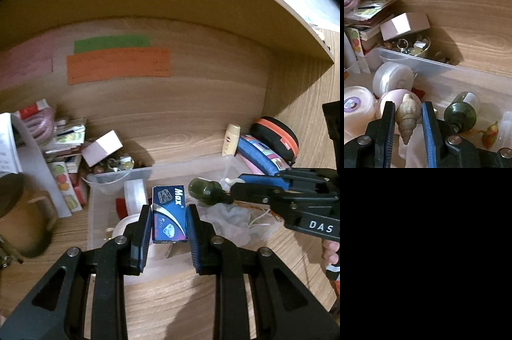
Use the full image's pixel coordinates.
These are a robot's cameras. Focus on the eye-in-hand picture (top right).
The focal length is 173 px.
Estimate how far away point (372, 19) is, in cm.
31.8
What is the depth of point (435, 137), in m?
0.082
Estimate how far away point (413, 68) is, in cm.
28.2
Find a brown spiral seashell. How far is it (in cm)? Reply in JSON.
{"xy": [407, 117], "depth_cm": 11.7}
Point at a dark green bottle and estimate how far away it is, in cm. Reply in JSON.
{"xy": [461, 109], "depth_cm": 18.7}
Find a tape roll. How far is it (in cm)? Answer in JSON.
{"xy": [392, 76], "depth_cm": 24.8}
